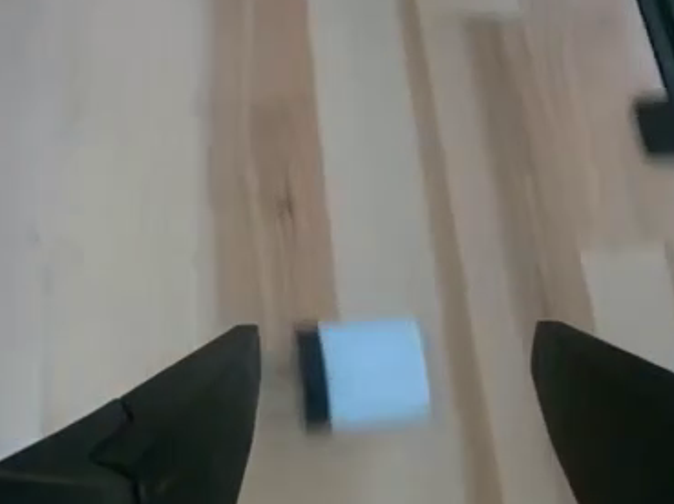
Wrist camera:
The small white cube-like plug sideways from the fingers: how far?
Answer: Left: 0.6 cm.
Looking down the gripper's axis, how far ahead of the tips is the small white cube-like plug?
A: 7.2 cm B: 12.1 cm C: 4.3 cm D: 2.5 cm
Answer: C
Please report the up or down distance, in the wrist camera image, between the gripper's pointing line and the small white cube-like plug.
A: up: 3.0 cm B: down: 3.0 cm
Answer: B
